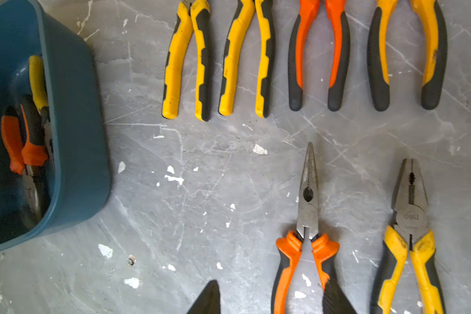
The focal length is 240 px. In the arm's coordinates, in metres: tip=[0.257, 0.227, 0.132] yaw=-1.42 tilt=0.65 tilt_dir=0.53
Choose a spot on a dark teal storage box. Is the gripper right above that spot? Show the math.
Dark teal storage box: pixel (77, 109)
Spot straight below the gripper: (303, 241)
Gap right in the image ~ -0.228 m
Gap up in the image ~ 0.116 m
Image right, in the arm's axes = (cos(yaw), sin(yaw)) = (cos(-1.42), sin(-1.42)) = (0.150, -0.989)
Image up, in the arm's axes = (-sin(yaw), cos(yaw)) = (0.989, 0.150)
Move = gap right * image right + gap up * image up = -0.228 * (0.150, -0.989) + 0.116 * (0.989, 0.150) = (0.081, 0.243) m
Target = tip + move = (0.257, 0.227) + (0.081, 0.243) = (0.338, 0.470) m
Distance to move = sqrt(0.081**2 + 0.243**2) = 0.256 m
Lined up (within 0.02 m)? 0.256 >= 0.02, so no
